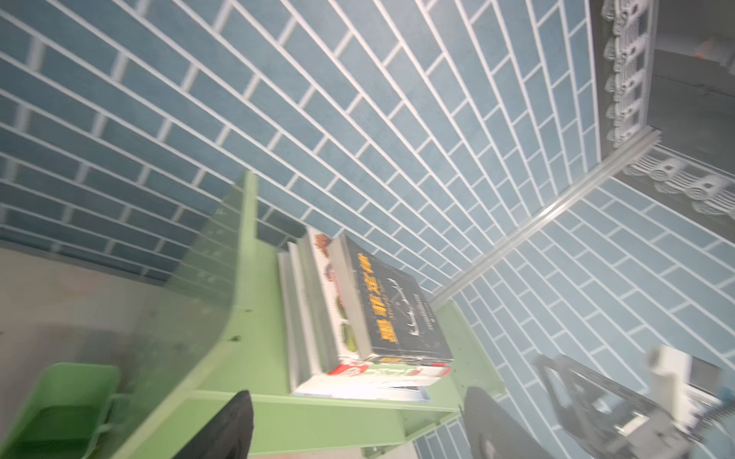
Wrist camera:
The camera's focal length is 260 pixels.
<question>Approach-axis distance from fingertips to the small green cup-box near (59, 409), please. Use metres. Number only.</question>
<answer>0.144</answer>
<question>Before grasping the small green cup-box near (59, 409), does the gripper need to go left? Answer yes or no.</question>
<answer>yes</answer>
